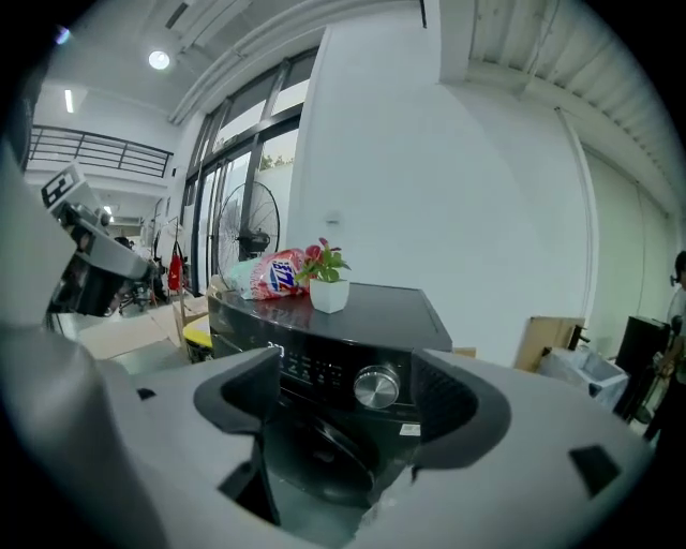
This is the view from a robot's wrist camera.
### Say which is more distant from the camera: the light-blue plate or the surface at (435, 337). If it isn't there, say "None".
None

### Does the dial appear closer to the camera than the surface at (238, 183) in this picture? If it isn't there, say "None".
Yes

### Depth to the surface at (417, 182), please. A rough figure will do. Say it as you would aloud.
Thirty-three inches

